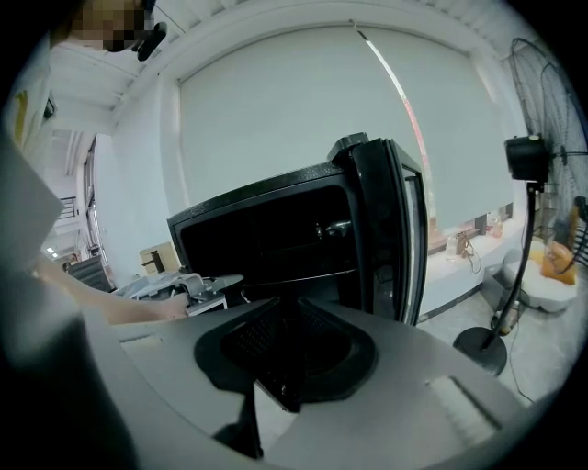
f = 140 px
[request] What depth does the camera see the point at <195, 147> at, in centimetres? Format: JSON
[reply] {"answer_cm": 78.2}
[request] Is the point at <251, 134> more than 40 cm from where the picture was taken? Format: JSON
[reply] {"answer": true}
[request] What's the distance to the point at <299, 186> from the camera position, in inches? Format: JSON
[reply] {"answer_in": 7.0}
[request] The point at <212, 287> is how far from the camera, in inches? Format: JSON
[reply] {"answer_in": 8.1}
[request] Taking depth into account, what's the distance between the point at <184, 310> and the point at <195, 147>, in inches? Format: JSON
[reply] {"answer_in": 44.4}
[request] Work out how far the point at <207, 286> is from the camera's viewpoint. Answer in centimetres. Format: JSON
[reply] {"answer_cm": 20.1}
